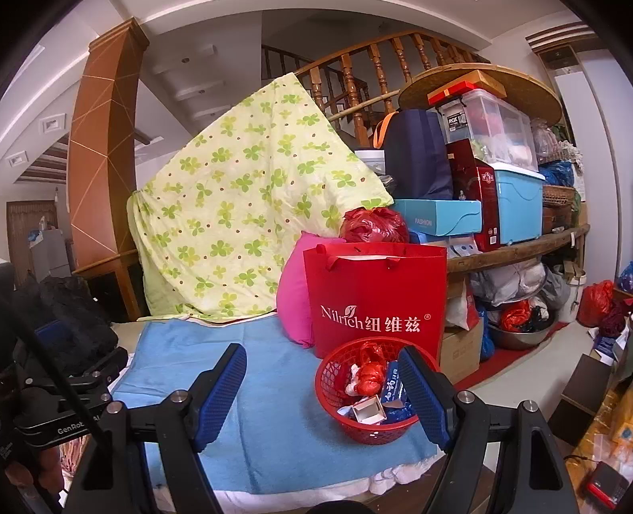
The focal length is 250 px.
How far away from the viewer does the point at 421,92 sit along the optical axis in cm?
97.9

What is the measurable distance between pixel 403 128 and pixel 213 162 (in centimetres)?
104.9

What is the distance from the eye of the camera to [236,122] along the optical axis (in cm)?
129.1

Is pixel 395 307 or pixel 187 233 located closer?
pixel 395 307

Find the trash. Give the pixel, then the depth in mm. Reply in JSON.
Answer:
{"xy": [369, 377], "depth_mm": 437}

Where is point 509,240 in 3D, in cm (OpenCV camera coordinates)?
(81.7, -9.2, 80.6)

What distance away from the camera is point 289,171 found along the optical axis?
110.6 centimetres

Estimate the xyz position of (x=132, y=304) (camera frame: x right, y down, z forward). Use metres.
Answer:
(-1.044, 0.241, 1.083)

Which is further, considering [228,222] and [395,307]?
[228,222]

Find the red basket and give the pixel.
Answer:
[336, 401]

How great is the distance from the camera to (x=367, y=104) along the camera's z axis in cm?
144.5

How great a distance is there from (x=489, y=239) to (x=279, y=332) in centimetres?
89.3

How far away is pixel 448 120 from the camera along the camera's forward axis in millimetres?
910

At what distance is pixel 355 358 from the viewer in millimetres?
521

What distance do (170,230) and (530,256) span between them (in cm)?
190.7

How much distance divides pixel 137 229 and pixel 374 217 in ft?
4.239

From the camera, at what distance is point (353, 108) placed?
142.6 cm

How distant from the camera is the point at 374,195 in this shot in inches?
34.75

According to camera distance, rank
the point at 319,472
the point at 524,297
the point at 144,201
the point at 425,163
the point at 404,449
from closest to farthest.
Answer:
the point at 319,472, the point at 404,449, the point at 425,163, the point at 524,297, the point at 144,201
